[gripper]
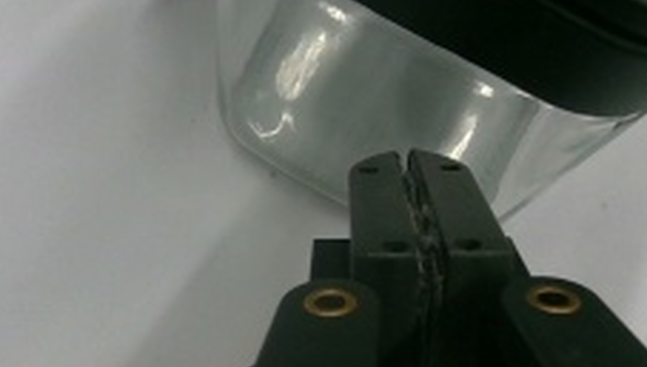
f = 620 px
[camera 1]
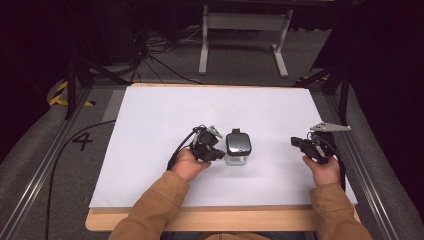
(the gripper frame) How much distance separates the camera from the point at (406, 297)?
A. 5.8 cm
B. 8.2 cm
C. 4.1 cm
B
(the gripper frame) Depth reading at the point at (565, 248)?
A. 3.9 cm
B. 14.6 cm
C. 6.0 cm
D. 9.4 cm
B
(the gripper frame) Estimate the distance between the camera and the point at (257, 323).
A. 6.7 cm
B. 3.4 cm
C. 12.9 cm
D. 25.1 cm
C
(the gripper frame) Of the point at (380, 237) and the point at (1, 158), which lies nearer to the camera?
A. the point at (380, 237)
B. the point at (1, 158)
A
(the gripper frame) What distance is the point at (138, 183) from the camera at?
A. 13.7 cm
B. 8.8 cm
A
